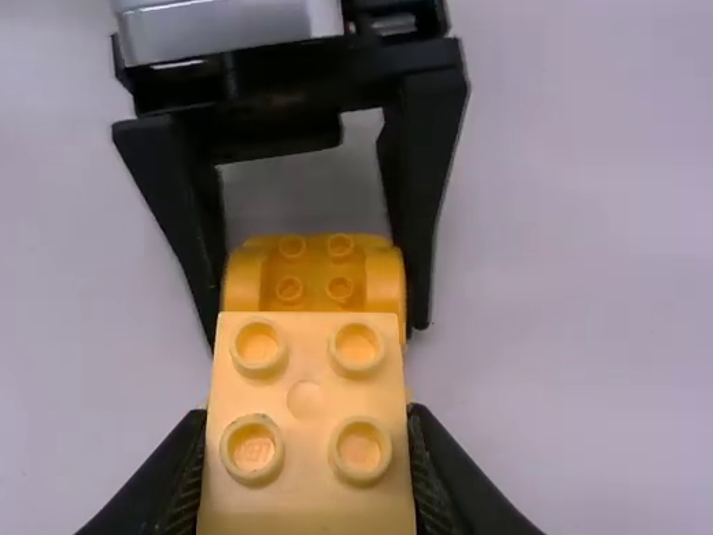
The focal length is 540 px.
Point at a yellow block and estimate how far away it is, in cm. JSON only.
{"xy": [306, 454], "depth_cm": 8.1}
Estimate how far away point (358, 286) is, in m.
0.133
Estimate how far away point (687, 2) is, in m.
0.294
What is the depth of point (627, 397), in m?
0.175
